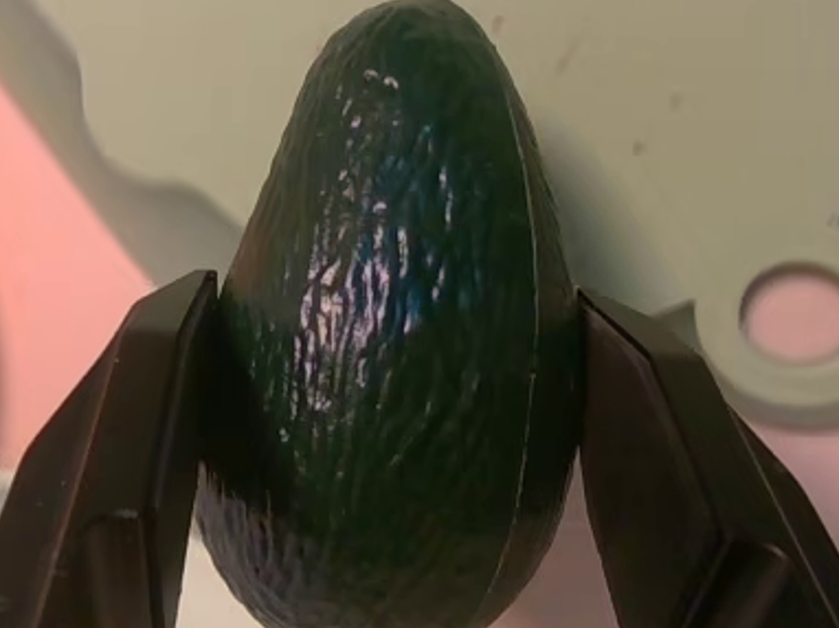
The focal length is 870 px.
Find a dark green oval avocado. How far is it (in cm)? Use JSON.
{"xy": [392, 435], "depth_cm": 9.8}
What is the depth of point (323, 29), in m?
0.177
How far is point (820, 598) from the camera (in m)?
0.077
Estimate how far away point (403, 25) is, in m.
0.112
